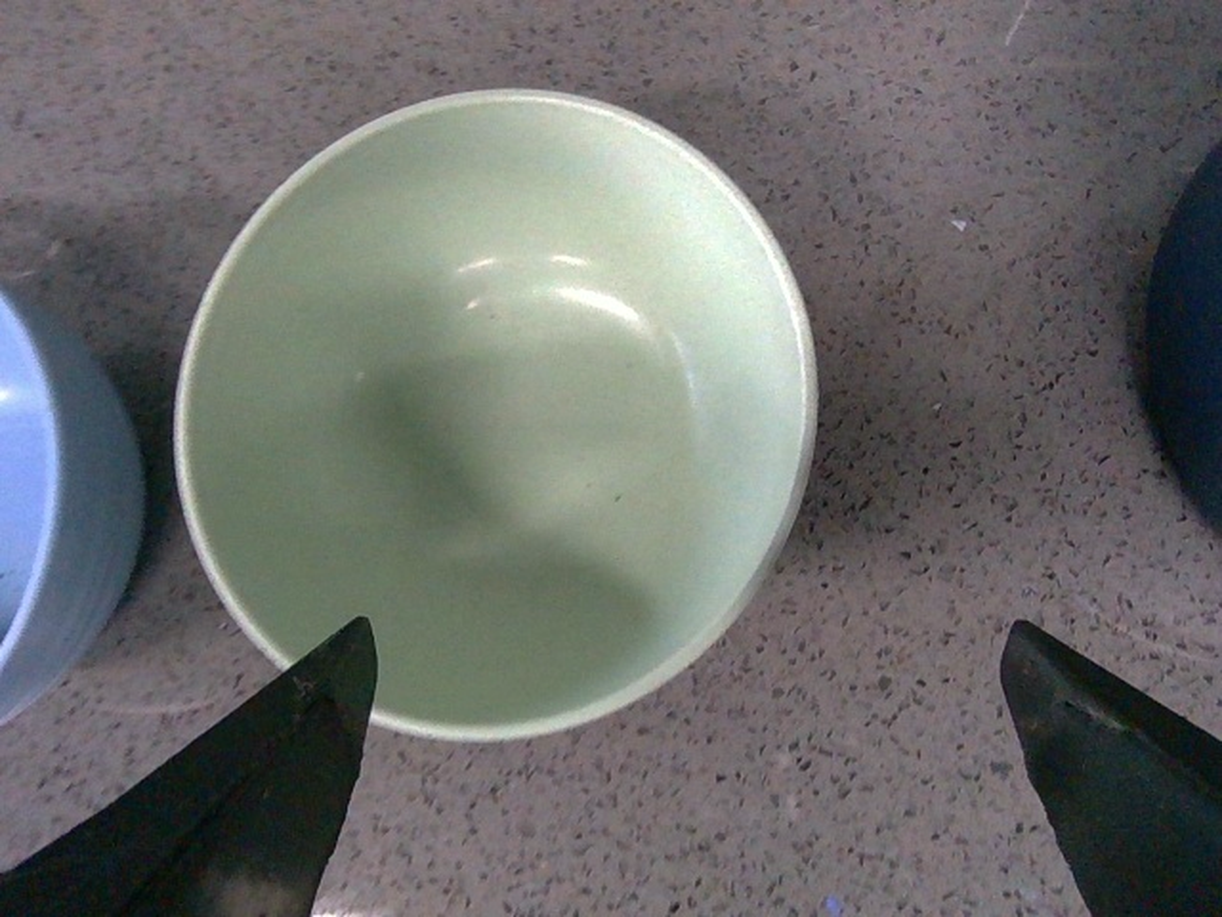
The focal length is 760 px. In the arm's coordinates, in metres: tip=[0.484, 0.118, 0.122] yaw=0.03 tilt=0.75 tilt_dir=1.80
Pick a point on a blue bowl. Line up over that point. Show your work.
Blue bowl: pixel (69, 457)
Where the gripper would land: (691, 635)
Error right in the image ≈ -0.137 m
Error up in the image ≈ 0.036 m
Image right, in the arm's axes = (cos(yaw), sin(yaw)) = (cos(0.03), sin(0.03)) = (1.000, 0.030)
Image up, in the arm's axes = (-sin(yaw), cos(yaw)) = (-0.030, 1.000)
Move = error right * image right + error up * image up = -0.137 * (1.000, 0.030) + 0.036 * (-0.030, 1.000) = (-0.138, 0.032) m
Goal = tip + move = (0.484, 0.118) + (-0.138, 0.032) = (0.346, 0.150) m
Length of the move = sqrt((-0.138)^2 + 0.032^2) = 0.142 m
Lined up already (within 0.02 m)? 0.142 >= 0.02, so no
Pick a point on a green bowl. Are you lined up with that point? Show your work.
Green bowl: pixel (493, 419)
Where the gripper would land: (691, 635)
Error right in the image ≈ -0.057 m
Error up in the image ≈ 0.057 m
Image right, in the arm's axes = (cos(yaw), sin(yaw)) = (cos(0.03), sin(0.03)) = (1.000, 0.030)
Image up, in the arm's axes = (-sin(yaw), cos(yaw)) = (-0.030, 1.000)
Move = error right * image right + error up * image up = -0.057 * (1.000, 0.030) + 0.057 * (-0.030, 1.000) = (-0.059, 0.055) m
Goal = tip + move = (0.484, 0.118) + (-0.059, 0.055) = (0.425, 0.173) m
Length of the move = sqrt((-0.059)^2 + 0.055^2) = 0.081 m
Lined up (within 0.02 m)? 0.081 >= 0.02, so no
